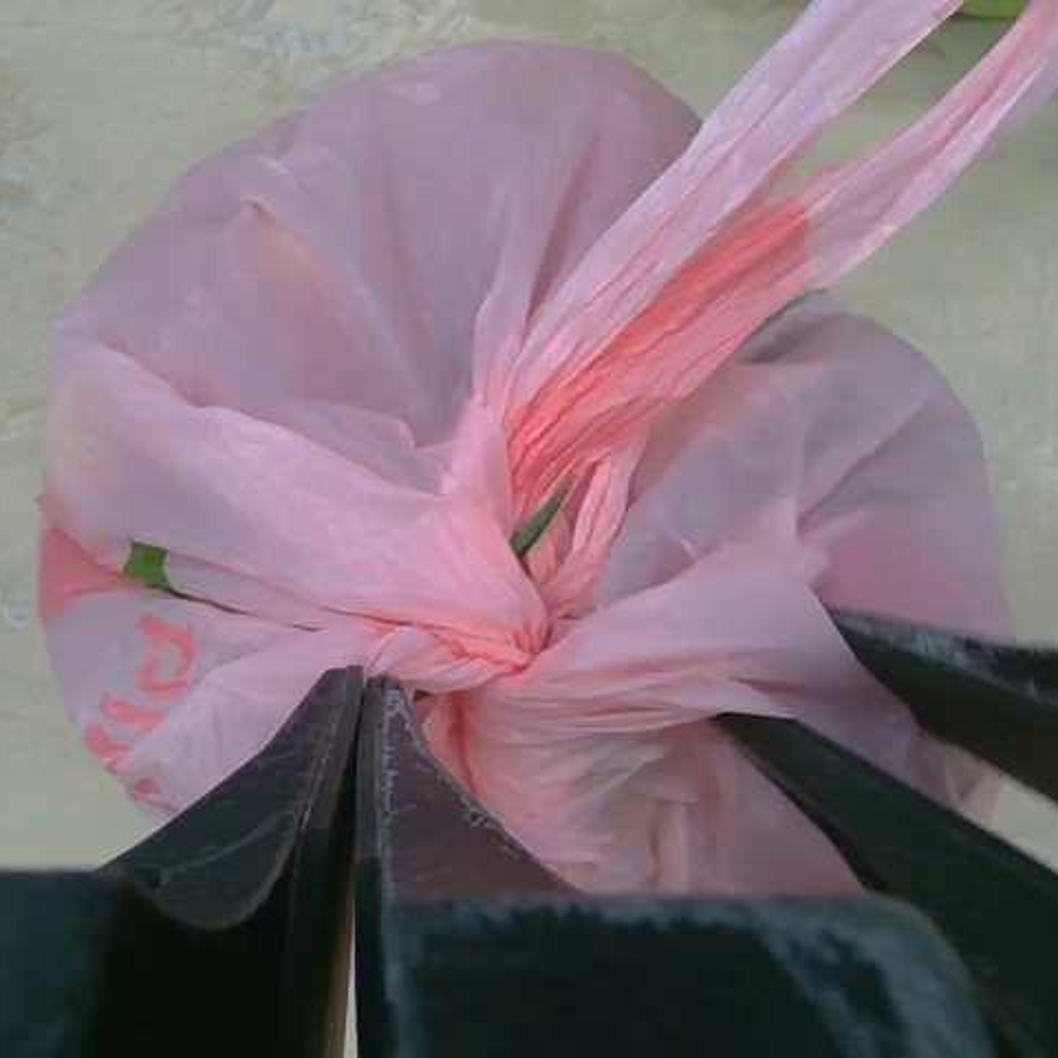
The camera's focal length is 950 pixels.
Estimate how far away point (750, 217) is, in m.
0.15
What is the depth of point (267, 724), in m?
0.16
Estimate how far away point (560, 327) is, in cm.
15.6
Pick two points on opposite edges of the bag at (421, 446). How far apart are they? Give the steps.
Real span ≈ 18.5 cm
Edge pixels: (49, 446), (979, 446)
Span in the image = 979 − 49 = 930 px
